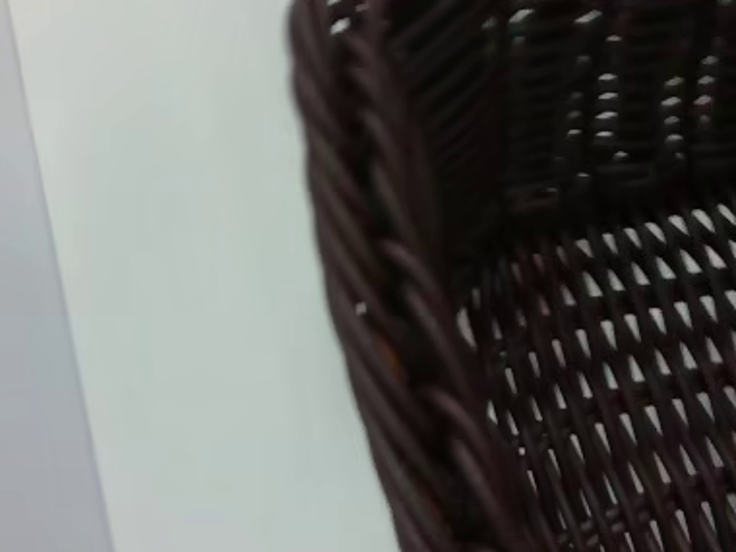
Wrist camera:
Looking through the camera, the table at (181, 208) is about 0.466 m away.
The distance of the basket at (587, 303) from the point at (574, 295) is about 0.005 m.
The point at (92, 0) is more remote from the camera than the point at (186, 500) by 0.088 m.
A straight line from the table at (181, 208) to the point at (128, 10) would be 0.105 m long.
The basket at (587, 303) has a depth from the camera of 0.421 m.
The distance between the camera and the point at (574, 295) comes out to 0.423 m.
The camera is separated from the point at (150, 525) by 0.435 m.
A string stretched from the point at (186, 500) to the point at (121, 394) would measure 0.051 m.
